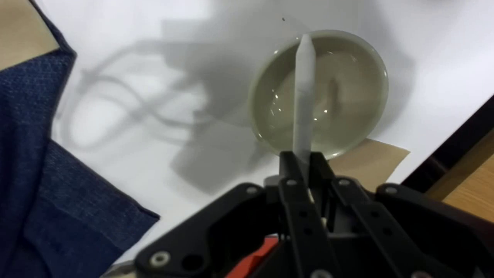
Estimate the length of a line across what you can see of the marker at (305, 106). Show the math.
Actual span ≈ 1.1 cm
Edge pixels: (294, 106), (313, 107)
Apparent span = √((313 - 294)² + (107 - 106)²) = 19 px
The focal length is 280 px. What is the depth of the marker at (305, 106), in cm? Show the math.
Distance from the camera = focal length · actual span / apparent span = 280 · 1.1 / 19 = 16.2 cm
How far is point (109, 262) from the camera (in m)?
0.407
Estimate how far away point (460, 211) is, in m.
0.107
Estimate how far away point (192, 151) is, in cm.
34.7
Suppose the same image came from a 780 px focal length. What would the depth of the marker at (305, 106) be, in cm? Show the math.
Distance from the camera = focal length · actual span / apparent span = 780 · 1.1 / 19 = 45.2 cm
